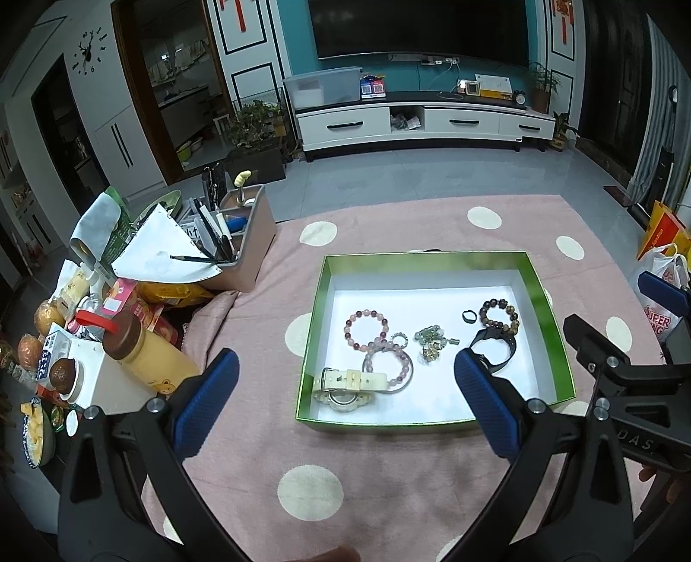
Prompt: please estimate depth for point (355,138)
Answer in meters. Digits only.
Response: 1.61

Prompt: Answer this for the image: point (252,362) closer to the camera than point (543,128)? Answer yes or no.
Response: yes

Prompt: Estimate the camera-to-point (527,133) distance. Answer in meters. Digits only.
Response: 1.50

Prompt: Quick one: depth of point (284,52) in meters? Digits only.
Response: 1.35

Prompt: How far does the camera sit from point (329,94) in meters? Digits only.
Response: 1.41

